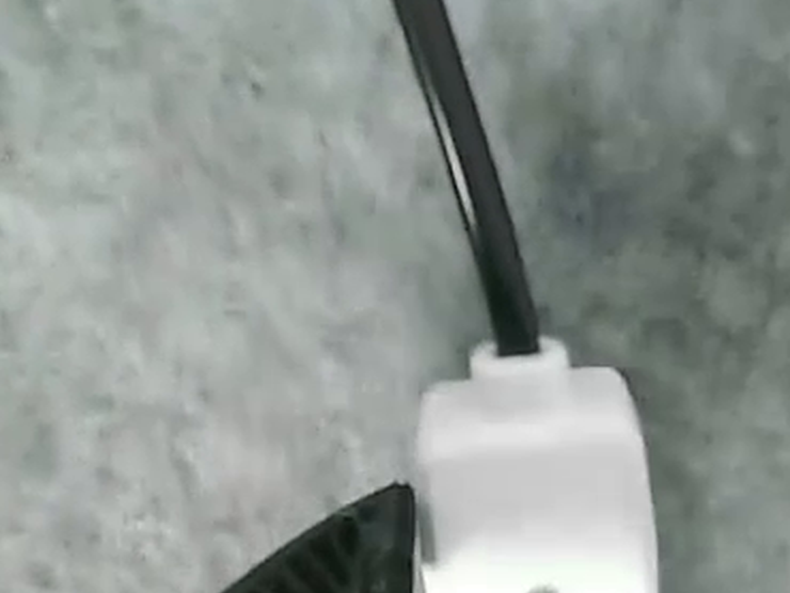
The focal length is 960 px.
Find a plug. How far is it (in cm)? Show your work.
Pixel: (532, 457)
Endpoints: (421, 550), (655, 528)
Size in the image = √((655 − 421)² + (550 − 528)²) = 235 px
Real size ≈ 2.8 cm
Depth = focal length × real size ÷ size in the image = 960 × 2.8 ÷ 235 = 11.4 cm
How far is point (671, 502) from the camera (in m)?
0.142
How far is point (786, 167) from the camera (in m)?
0.125
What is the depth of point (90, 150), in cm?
12.6
